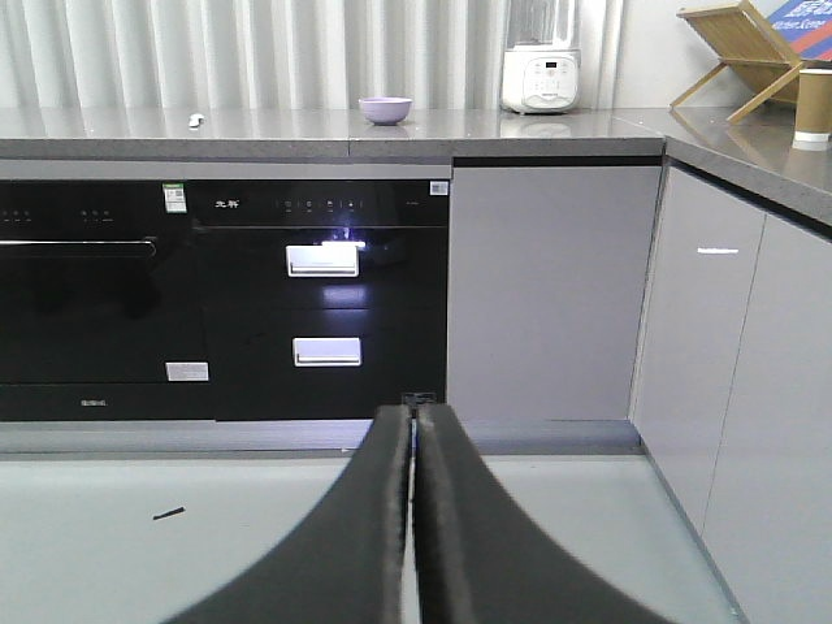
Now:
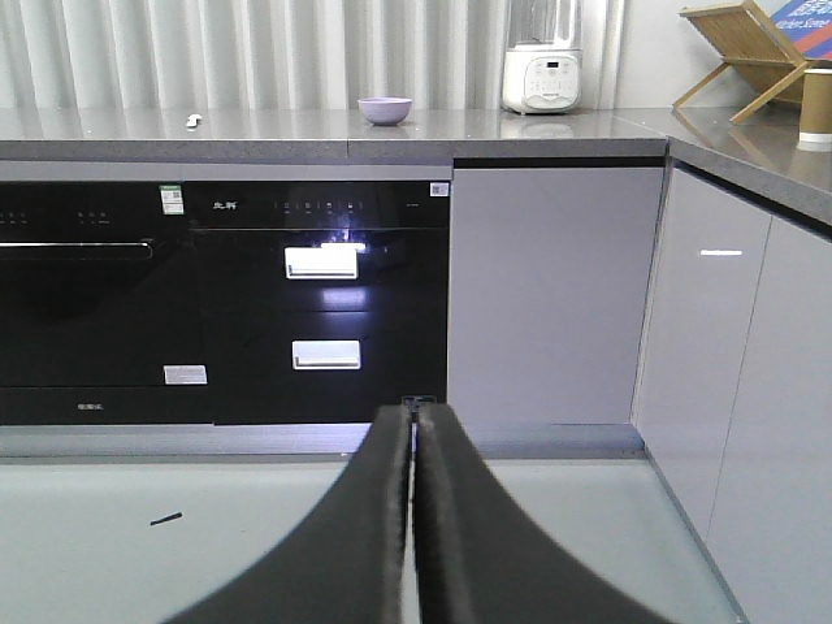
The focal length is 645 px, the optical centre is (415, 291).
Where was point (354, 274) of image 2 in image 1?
[355, 272]
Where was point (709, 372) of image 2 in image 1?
[705, 369]
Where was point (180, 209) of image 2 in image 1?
[182, 208]
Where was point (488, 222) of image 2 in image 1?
[487, 221]
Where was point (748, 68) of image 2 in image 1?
[744, 68]
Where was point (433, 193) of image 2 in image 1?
[433, 191]
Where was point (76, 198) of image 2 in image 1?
[79, 196]
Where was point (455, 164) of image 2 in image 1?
[455, 163]
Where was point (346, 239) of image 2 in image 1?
[347, 237]
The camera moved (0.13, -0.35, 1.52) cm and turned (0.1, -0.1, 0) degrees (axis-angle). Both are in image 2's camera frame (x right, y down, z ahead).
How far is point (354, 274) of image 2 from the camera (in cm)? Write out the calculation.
In image 1: (355, 272)
Lens distortion: small
Corrected for the turn = (355, 272) rotated by (-0.1, 0.1, 0) degrees = (356, 273)
Shift in x = 356 - 354 = 2 px, too small to triangulate
Estimated depth ~ 148.9 cm
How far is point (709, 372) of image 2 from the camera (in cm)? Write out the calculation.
In image 1: (705, 369)
Lens distortion: small
Corrected for the turn = (705, 369) rotated by (-0.1, 0.1, 0) degrees = (706, 370)
Shift in x = 706 - 709 = -3 px, too small to triangulate
Estimated depth ~ 122.0 cm
